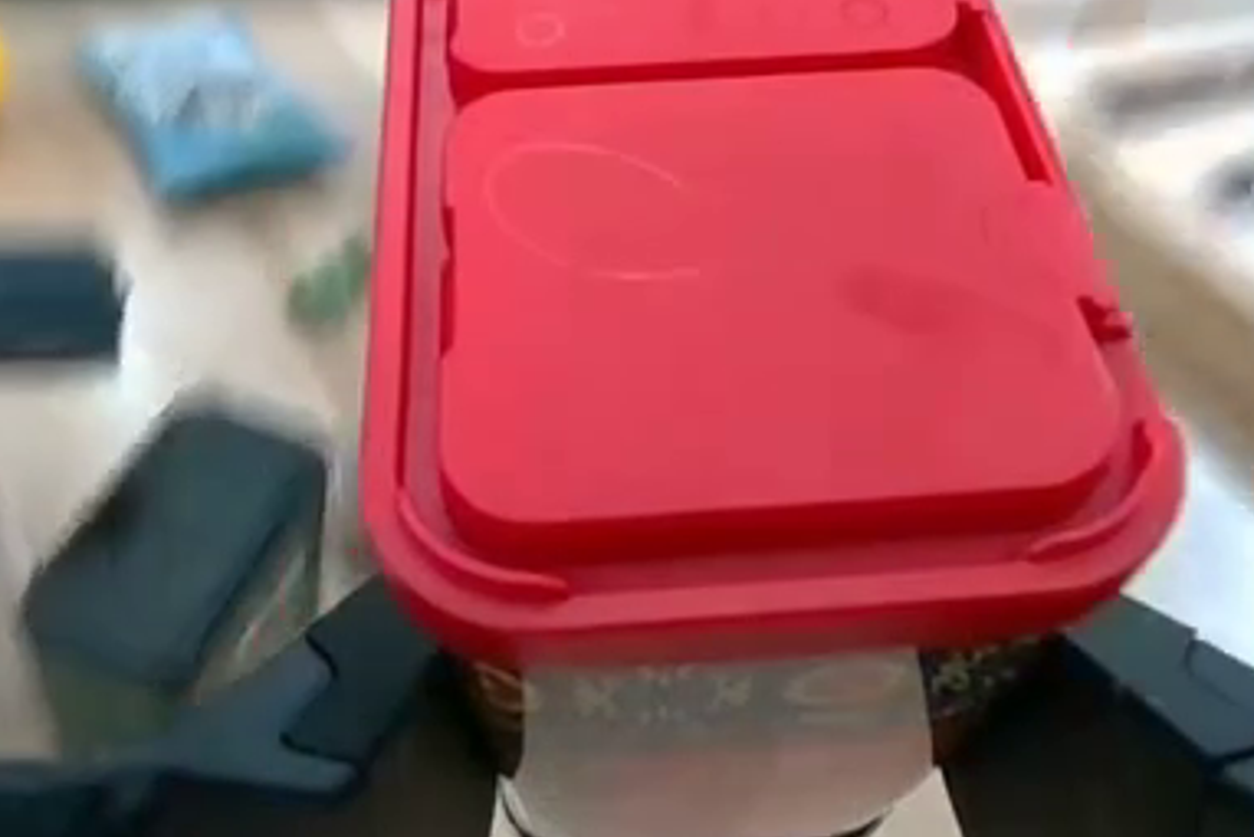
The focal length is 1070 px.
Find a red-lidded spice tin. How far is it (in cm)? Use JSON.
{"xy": [753, 329], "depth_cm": 6.1}
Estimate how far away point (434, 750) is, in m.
0.069
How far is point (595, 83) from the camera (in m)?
0.073
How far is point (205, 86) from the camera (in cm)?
38.4
